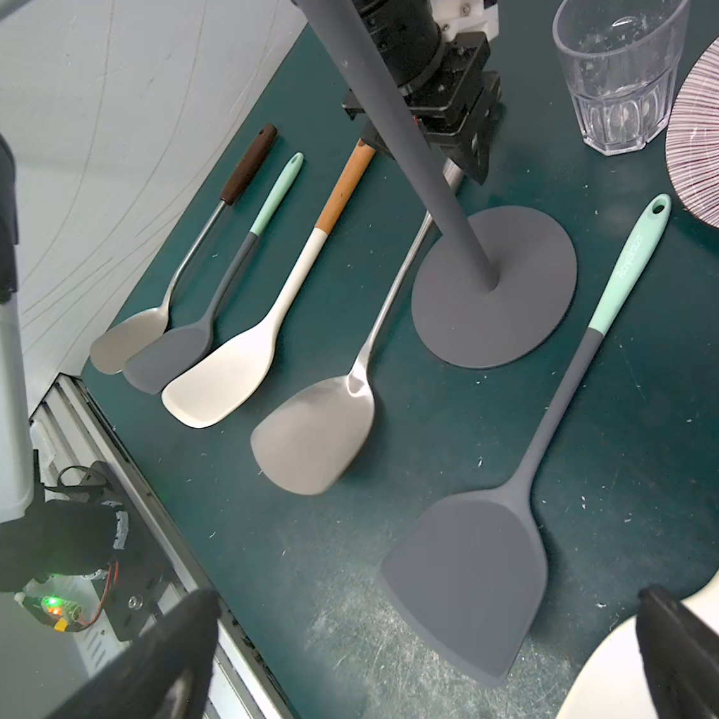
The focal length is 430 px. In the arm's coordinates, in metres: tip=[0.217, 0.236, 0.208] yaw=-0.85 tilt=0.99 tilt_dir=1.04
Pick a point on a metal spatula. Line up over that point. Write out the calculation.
Metal spatula: pixel (307, 438)
Spot straight below the gripper: (565, 602)
Offset right in the picture ~ -0.202 m
Offset up in the picture ~ 0.117 m
Picture right, in the arm's axes = (cos(yaw), sin(yaw)) = (cos(-0.85), sin(-0.85)) = (0.660, -0.751)
Picture up, in the arm's axes = (-sin(yaw), cos(yaw)) = (0.751, 0.660)
Move = offset right * picture right + offset up * picture up = -0.202 * (0.660, -0.751) + 0.117 * (0.751, 0.660) = (-0.045, 0.229) m
Target = tip + move = (0.217, 0.236) + (-0.045, 0.229) = (0.172, 0.465) m
Distance to move = sqrt((-0.045)**2 + 0.229**2) = 0.233 m
Lined up to begin with (within 0.02 m)? 0.233 >= 0.02, so no
